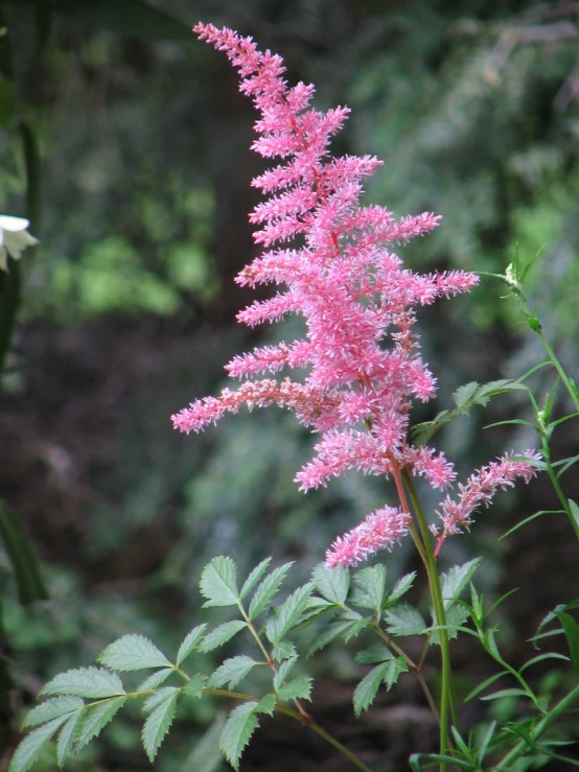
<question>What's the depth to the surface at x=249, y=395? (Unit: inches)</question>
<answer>24.0</answer>
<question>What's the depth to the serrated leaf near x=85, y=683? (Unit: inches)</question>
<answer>25.5</answer>
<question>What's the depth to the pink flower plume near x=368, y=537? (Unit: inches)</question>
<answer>23.4</answer>
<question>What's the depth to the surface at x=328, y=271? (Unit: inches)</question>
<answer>23.5</answer>
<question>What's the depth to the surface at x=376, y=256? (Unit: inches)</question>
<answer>23.9</answer>
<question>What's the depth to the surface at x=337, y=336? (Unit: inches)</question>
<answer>23.3</answer>
